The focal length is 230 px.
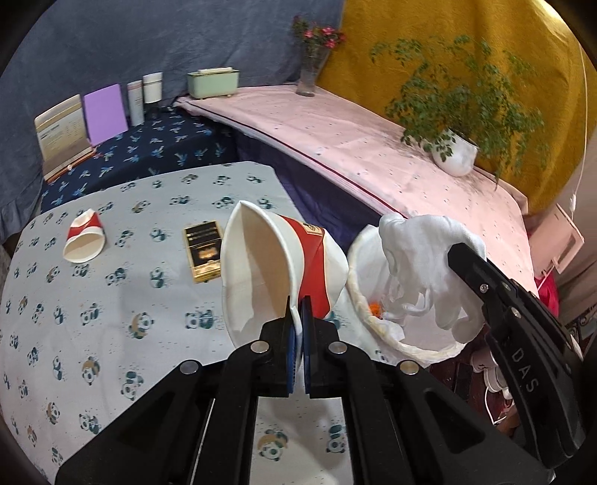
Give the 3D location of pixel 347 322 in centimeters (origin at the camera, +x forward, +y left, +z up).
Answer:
(26.6, -5.9, -9.9)

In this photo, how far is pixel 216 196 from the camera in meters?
0.387

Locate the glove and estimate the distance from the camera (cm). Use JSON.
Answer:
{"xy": [421, 261], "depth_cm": 14.3}

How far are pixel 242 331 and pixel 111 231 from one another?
0.339 metres

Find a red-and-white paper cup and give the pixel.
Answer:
(276, 268)

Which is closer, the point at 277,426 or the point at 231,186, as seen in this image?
the point at 277,426

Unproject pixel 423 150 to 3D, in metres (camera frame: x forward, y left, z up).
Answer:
(0.717, -0.461, 0.339)

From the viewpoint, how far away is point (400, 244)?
154 mm

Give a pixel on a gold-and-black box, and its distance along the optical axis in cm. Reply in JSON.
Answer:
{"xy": [202, 249], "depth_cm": 29.2}

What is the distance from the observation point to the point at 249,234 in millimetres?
121

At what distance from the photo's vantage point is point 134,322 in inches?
8.41

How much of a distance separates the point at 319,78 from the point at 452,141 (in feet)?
2.741

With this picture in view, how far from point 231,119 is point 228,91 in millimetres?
295

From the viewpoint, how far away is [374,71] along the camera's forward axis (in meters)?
0.806

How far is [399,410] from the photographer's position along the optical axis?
0.177 ft

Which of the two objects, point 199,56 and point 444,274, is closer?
point 444,274

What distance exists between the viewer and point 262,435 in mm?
166

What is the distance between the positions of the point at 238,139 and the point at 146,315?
723 millimetres

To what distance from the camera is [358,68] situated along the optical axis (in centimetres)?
84.6

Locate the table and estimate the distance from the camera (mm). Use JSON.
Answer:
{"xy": [112, 324], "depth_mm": 202}

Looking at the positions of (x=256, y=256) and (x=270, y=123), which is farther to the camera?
(x=270, y=123)
